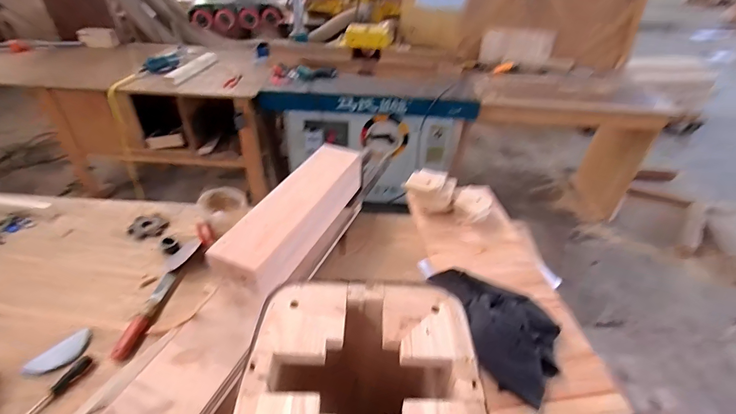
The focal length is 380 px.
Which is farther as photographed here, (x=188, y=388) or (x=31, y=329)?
(x=31, y=329)

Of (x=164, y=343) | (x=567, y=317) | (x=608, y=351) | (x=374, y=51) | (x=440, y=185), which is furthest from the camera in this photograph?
(x=374, y=51)

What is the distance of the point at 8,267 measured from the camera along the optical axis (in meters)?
0.96

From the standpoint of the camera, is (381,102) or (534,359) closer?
(534,359)

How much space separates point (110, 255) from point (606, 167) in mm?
2392

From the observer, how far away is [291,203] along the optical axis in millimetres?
884

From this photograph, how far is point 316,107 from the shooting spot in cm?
190.7

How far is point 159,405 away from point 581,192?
2384 mm

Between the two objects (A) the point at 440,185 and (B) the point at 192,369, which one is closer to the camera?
(B) the point at 192,369

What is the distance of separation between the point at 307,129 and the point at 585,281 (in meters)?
1.64

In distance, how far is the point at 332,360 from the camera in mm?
525

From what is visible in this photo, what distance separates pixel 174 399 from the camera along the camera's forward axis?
654 millimetres

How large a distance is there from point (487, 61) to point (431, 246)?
5.348ft

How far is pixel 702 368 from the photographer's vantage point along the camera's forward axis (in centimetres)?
152.7

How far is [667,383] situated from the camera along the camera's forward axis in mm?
1546

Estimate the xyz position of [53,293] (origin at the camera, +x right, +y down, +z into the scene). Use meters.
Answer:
(-0.723, 0.199, 0.870)

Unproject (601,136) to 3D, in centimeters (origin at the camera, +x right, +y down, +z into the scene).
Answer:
(140.8, -42.3, 228.3)

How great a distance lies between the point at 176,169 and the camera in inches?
101.96

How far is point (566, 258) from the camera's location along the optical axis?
213.8 centimetres

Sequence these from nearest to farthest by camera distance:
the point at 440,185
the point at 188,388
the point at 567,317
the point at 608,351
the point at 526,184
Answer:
the point at 188,388, the point at 567,317, the point at 440,185, the point at 608,351, the point at 526,184

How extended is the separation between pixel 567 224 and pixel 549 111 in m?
0.72

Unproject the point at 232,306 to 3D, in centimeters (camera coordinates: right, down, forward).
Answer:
(-28.3, 20.9, 79.3)

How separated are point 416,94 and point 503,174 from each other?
0.95 meters
